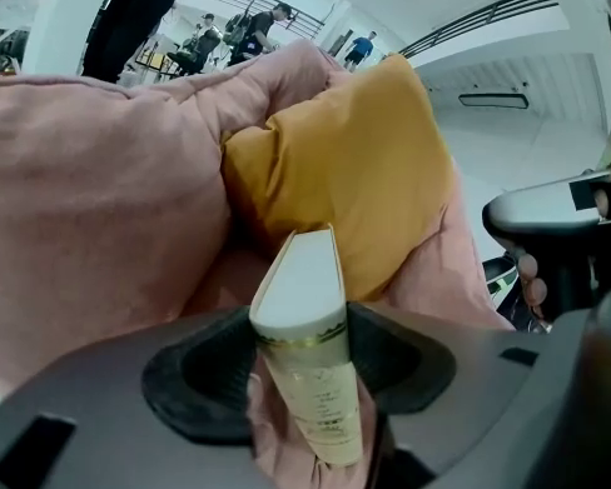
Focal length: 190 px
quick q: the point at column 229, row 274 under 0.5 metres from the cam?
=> yep
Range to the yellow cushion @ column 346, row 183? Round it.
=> The yellow cushion @ column 346, row 183 sits 0.22 metres from the camera.
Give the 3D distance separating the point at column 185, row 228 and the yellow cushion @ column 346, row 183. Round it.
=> The point at column 185, row 228 and the yellow cushion @ column 346, row 183 are 0.18 metres apart.
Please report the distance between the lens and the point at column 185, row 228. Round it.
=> In this image, the depth of the point at column 185, row 228 is roughly 0.12 metres.
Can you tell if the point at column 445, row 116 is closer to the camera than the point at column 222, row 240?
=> nope
